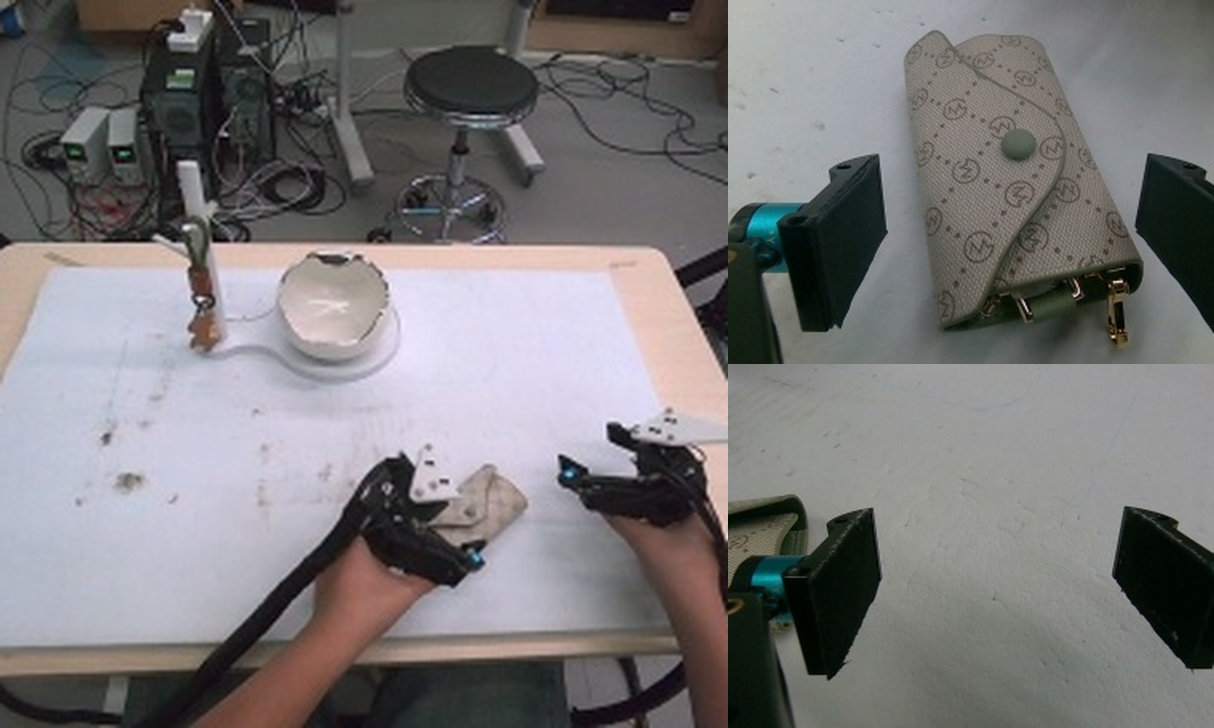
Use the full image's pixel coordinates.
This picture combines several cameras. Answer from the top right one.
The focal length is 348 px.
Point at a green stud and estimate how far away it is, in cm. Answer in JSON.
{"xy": [1018, 144], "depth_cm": 10.4}
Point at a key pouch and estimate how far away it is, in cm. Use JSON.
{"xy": [1013, 185], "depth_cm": 10.0}
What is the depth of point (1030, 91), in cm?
12.6
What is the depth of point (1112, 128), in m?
0.153
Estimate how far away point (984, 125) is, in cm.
11.2
